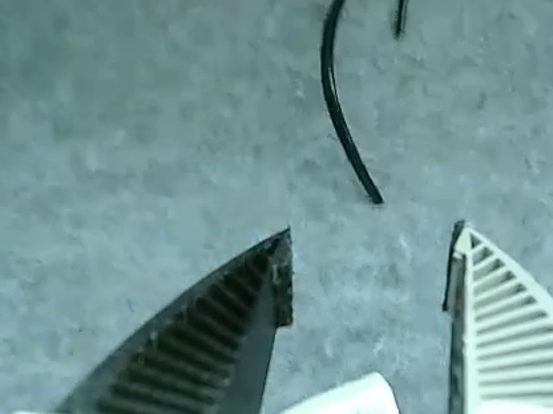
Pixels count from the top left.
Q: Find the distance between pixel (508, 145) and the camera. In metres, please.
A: 0.259 m
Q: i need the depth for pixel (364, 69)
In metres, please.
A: 0.254 m
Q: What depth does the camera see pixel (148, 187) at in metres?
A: 0.252 m
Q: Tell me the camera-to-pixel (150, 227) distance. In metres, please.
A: 0.253 m
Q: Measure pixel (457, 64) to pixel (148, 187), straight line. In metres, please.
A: 0.143 m
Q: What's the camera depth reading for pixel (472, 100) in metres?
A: 0.257 m
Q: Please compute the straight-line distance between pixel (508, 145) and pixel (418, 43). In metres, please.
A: 0.061 m
